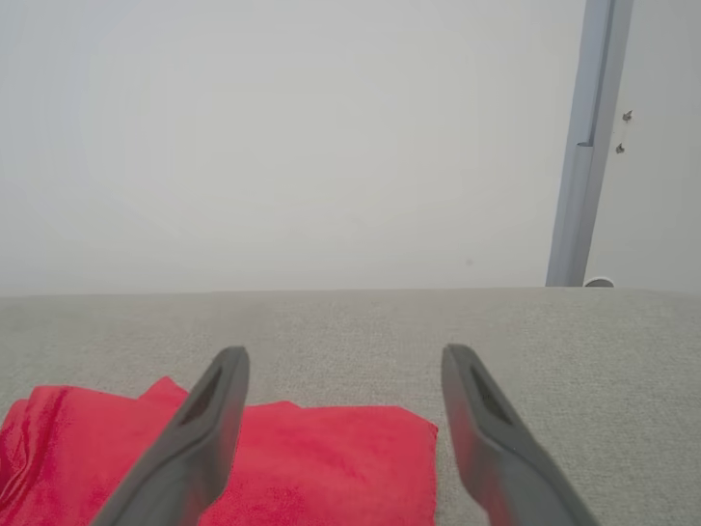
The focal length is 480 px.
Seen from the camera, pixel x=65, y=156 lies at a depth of 0.619 metres.
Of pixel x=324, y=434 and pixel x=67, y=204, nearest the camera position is pixel x=324, y=434.
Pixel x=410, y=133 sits 0.598 metres from the camera.
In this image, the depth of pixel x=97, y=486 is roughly 0.224 metres.
